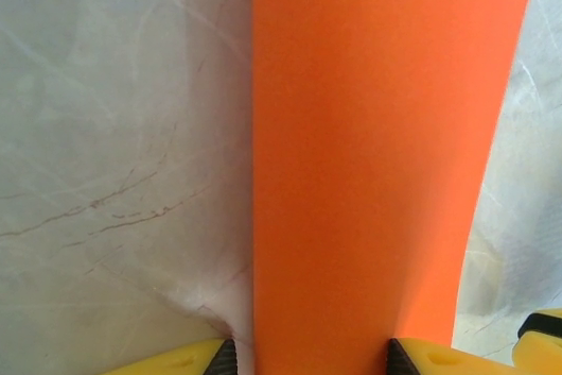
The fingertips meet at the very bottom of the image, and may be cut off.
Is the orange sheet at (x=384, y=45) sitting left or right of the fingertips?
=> Right, judging by the image.
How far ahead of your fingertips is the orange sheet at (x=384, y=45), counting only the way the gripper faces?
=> 1.3 centimeters in the pointing direction.
